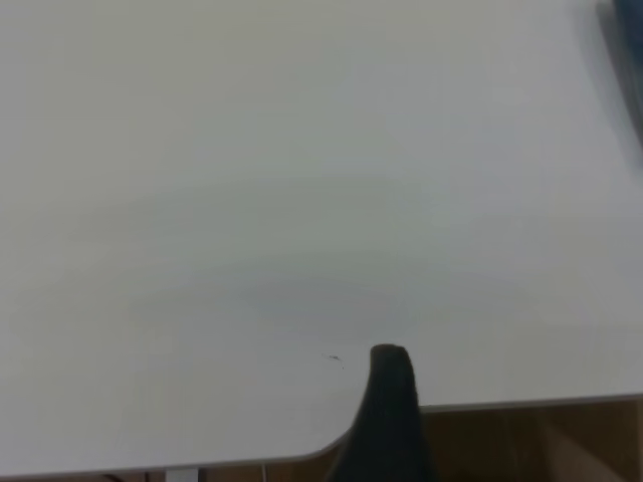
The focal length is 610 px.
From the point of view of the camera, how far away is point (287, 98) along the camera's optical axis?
17.24 inches

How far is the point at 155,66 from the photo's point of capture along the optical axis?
0.45 meters

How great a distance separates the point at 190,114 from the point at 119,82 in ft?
0.20

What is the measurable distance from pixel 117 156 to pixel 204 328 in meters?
0.14

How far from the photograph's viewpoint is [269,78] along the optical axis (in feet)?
1.46

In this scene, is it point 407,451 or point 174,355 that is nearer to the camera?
point 407,451

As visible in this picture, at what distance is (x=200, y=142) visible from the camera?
0.42 m

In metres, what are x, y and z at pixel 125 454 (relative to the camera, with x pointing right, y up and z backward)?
(-0.107, -0.109, -0.328)

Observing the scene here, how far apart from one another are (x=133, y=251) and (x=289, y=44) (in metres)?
0.19

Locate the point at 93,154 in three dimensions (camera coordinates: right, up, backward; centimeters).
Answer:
(-15.7, 6.3, -41.6)

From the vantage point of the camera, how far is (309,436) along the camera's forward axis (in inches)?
13.14

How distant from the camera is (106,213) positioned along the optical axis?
397mm

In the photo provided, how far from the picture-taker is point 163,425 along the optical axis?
33.6 cm

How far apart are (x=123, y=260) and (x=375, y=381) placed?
0.31m

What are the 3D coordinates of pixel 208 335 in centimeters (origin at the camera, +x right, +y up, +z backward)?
(-7.0, -5.2, -36.2)

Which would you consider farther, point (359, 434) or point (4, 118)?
point (4, 118)

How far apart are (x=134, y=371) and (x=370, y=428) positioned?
0.28 meters

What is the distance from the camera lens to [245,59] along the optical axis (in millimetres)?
452

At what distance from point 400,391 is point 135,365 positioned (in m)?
0.28

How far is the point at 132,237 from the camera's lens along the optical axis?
390mm
